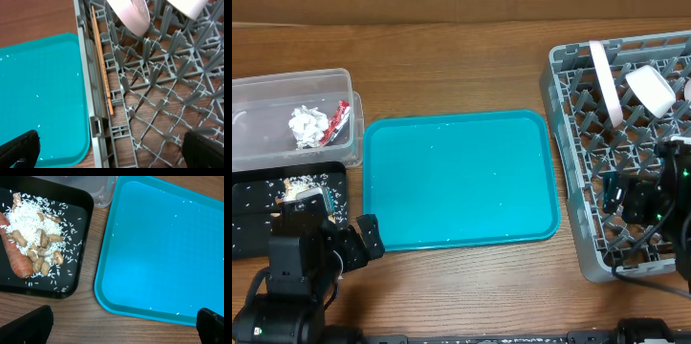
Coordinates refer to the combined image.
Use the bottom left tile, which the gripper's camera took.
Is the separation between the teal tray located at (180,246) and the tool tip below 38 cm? Yes
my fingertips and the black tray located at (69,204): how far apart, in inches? About 10.5 in from the black tray located at (69,204).
